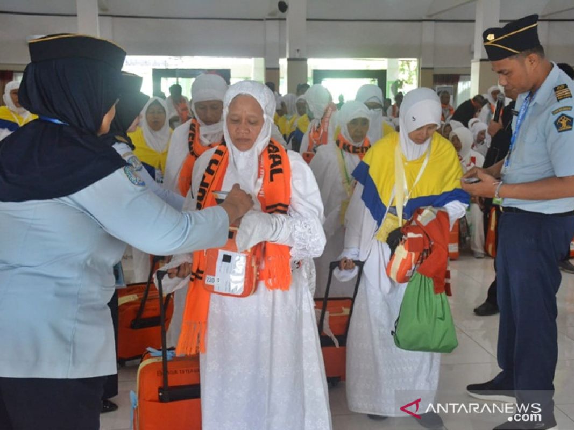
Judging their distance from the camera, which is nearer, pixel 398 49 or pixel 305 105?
pixel 305 105

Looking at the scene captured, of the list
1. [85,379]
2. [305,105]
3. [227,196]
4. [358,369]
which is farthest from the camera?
[305,105]

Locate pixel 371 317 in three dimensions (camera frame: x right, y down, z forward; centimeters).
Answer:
(42, 51, 312)

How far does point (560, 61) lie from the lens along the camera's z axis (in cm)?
1648

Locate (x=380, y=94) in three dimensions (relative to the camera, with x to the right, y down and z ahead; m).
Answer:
(1.00, -1.30, 6.77)

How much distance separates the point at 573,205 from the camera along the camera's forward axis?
2.73m

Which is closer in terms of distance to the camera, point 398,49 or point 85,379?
point 85,379

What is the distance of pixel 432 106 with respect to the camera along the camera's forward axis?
2958 mm

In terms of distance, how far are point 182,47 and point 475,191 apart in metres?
14.5

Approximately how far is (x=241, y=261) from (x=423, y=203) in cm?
107

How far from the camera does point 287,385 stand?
2.51 m

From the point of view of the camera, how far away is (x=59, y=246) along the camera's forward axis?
1555 mm

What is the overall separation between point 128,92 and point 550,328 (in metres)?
2.04

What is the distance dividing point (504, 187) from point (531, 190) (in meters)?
0.11

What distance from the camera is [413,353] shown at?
3.12 meters

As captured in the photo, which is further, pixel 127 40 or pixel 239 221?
pixel 127 40

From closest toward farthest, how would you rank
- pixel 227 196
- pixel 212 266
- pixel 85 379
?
pixel 85 379 < pixel 227 196 < pixel 212 266

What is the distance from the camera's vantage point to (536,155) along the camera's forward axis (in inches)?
105

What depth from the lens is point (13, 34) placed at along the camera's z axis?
49.9 ft

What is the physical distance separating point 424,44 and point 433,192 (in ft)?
47.7

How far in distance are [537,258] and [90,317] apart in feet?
6.30

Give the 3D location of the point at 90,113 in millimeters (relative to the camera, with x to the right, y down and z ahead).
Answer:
(-488, -251, 1575)

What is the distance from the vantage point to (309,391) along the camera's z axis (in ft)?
8.42
